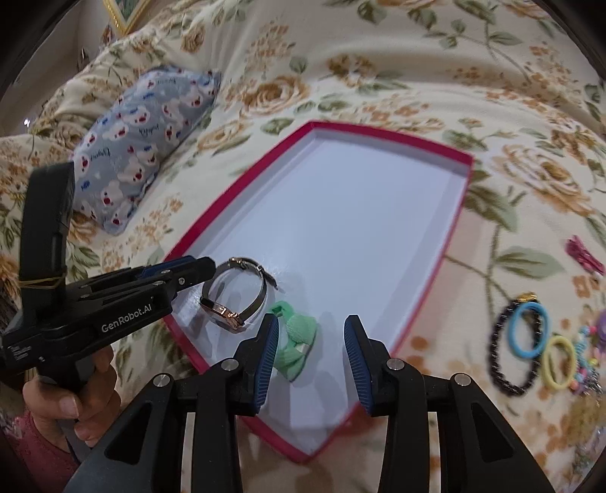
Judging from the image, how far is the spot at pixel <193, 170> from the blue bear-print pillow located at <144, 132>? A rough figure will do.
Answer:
224 mm or so.
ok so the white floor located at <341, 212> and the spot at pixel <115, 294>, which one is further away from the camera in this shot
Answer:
It would be the white floor located at <341, 212>.
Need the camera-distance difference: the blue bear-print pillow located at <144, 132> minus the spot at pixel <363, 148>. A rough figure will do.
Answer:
I'd say 161 mm.
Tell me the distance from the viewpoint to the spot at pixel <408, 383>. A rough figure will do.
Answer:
Close to 66 mm.
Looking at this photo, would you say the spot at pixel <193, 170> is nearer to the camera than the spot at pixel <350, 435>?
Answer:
no
